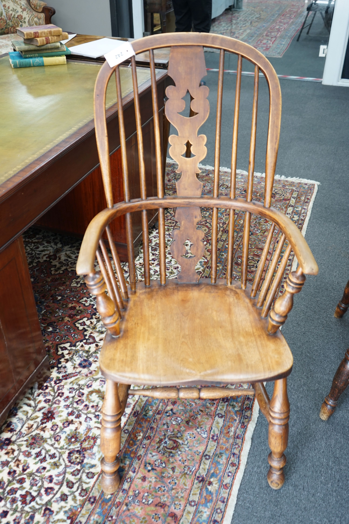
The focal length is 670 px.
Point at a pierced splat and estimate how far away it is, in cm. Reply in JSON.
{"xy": [188, 167], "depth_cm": 187.6}
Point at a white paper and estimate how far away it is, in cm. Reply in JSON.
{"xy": [96, 47], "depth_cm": 271.7}
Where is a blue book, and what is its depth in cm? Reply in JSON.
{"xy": [34, 61], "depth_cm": 256.3}
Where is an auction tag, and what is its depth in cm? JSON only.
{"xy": [120, 54], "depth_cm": 176.5}
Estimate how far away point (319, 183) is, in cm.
329.6
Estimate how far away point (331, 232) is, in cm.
289.8
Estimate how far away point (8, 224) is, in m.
1.827
